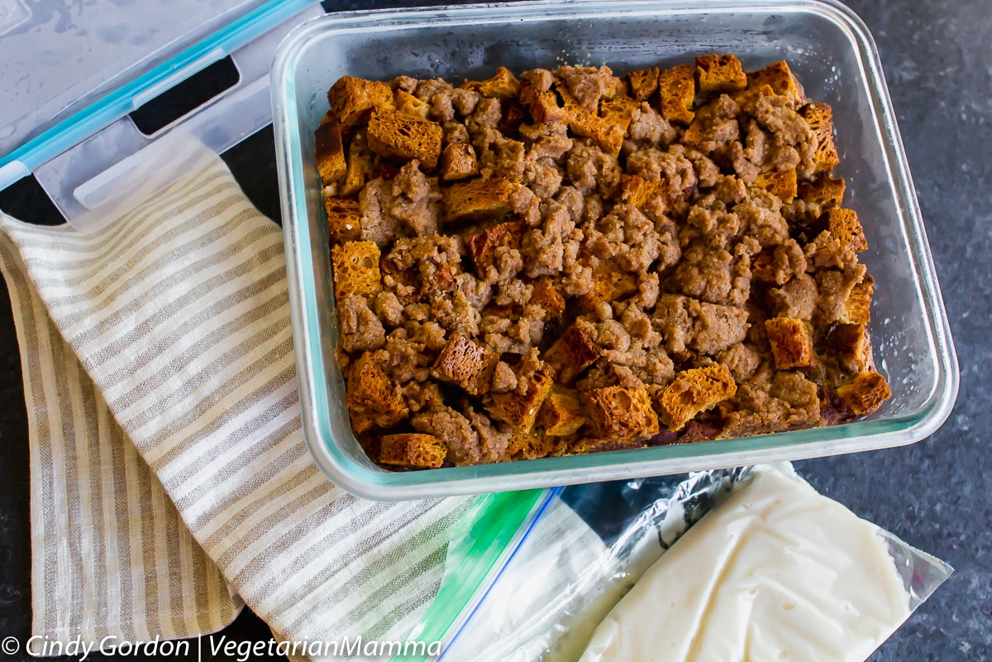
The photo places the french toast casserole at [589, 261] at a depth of 41.9 cm.
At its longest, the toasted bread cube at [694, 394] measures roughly 2.7 cm.
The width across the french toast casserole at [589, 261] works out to 18.8 cm.
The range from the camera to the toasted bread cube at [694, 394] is 40.0 cm.
